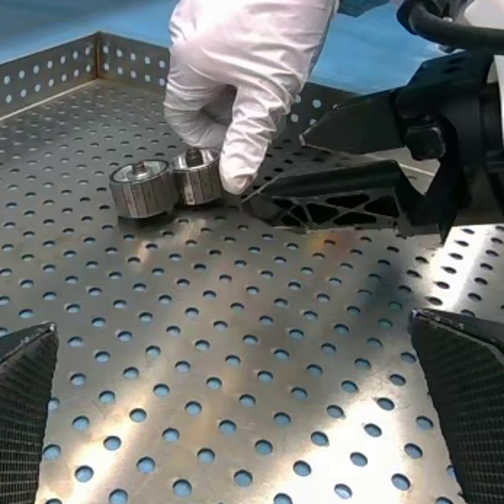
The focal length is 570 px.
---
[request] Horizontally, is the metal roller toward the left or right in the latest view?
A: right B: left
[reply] B
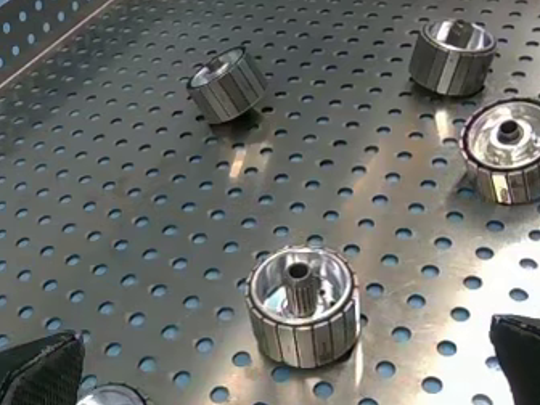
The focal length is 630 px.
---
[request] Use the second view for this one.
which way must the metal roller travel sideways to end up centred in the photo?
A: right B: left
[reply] B
